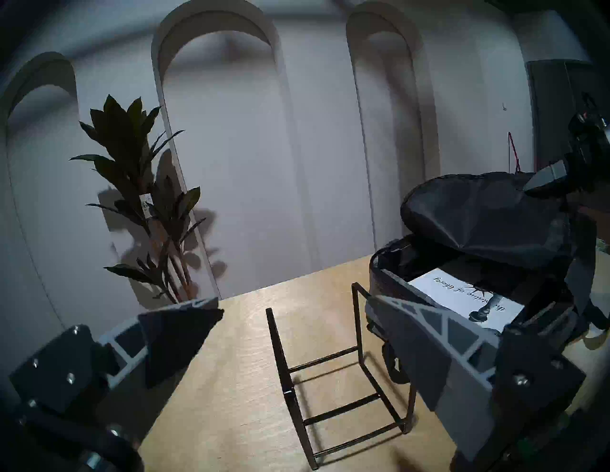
Between point [112, 414] and point [107, 247], which is further from where the shot was taken?

point [107, 247]

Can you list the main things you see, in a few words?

Plant, black metal rack, black bag, printed paper, table

distance from camera to point [268, 273], in metres? Just the number.

1.87

Say the depth of the spot seen at [462, 296]. I need it in metres. Just the number.

0.34

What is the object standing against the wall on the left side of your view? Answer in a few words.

A leafy plant

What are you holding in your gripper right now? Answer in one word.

Nothing

